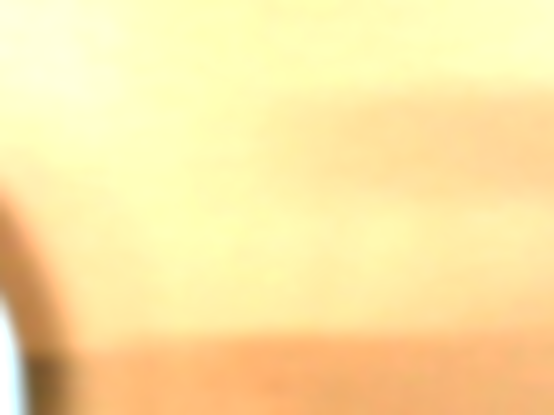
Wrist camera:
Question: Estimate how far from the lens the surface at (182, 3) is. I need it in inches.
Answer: 9.4

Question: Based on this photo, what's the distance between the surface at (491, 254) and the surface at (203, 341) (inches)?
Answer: 3.7

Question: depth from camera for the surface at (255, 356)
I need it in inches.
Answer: 10.0

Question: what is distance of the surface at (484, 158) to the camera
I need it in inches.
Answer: 9.7

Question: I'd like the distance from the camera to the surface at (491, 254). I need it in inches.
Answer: 9.9

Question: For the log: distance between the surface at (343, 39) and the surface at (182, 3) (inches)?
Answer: 2.0

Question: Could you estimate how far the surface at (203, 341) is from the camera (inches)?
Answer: 10.0

